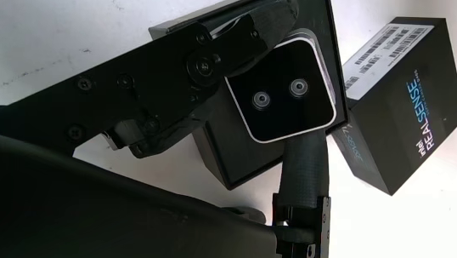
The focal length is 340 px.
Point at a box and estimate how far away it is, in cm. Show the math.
Position in the image: (405, 100)
Edge pixels: (344, 155), (450, 45)
Apparent span = √((450 − 344)² + (155 − 45)²) = 153 px
Real span ≈ 10.4 cm
Distance = focal length × real span ÷ apparent span = 340 × 10.4 ÷ 153 = 23.1 cm
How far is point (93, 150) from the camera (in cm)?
17.9
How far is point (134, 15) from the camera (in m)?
0.167
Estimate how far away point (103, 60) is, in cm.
16.7
